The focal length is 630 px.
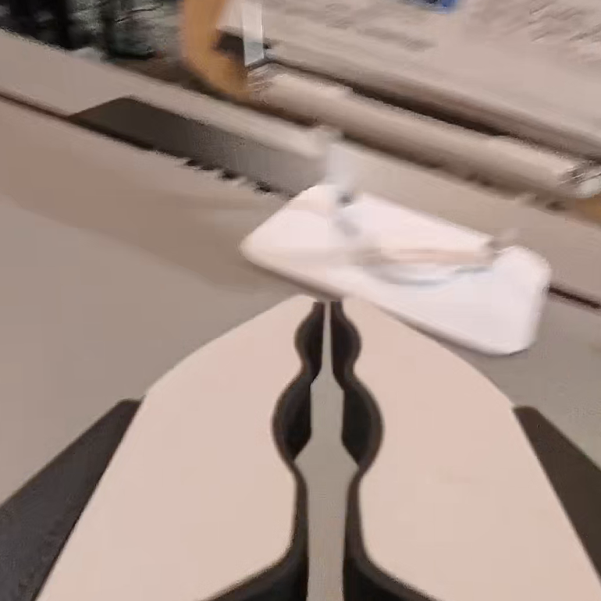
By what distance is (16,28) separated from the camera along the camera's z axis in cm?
263.8

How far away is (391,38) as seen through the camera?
0.37 metres

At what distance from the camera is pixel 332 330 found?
12.1cm

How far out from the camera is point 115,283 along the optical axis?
0.43 m

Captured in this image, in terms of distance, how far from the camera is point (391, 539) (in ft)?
0.24
